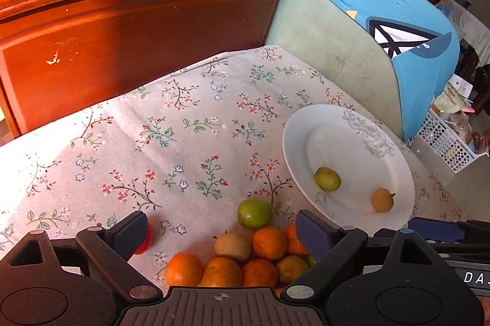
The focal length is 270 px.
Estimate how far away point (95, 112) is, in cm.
28.9
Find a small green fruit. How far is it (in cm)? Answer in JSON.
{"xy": [327, 178], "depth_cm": 27.0}
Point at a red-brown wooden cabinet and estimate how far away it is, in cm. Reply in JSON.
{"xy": [136, 20], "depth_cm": 26.9}
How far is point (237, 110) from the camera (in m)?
0.35
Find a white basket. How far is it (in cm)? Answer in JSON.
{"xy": [444, 142], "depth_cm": 93.5}
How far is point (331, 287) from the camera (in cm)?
6.5
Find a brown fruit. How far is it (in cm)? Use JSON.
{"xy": [382, 200], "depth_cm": 26.1}
